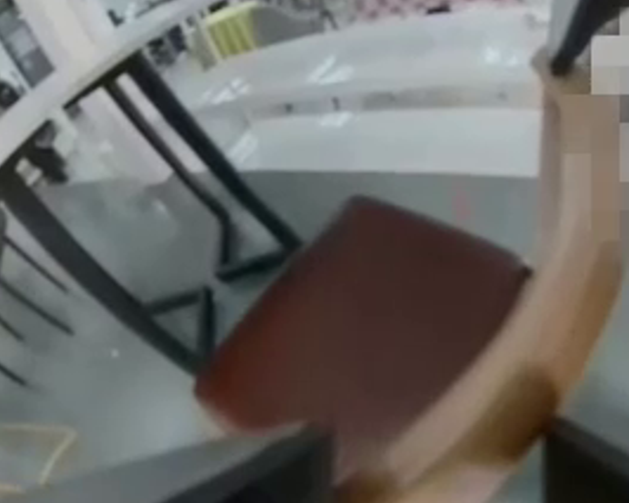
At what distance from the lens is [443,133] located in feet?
5.07

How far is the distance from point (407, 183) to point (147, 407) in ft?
3.61

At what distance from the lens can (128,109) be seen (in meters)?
0.95

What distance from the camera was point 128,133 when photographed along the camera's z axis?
174.7 centimetres

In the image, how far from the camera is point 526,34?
0.89 meters

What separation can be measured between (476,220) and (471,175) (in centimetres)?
22.0

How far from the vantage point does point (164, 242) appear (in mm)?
1535

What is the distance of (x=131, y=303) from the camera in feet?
2.61

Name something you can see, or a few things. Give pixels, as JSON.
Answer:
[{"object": "backrest", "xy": [490, 350]}]

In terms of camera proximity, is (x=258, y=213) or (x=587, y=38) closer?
(x=587, y=38)

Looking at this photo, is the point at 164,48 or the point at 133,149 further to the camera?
the point at 164,48

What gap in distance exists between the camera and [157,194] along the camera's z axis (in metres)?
1.84

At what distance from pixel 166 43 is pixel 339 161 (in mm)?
5959

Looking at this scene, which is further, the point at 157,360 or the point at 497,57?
the point at 157,360

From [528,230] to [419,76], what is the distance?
0.56 m

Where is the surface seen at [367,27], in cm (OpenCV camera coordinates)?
(17.8, -97.9, 139.8)

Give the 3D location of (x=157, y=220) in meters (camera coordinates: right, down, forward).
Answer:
(-0.721, -0.136, 1.667)

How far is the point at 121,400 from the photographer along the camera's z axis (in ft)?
3.64
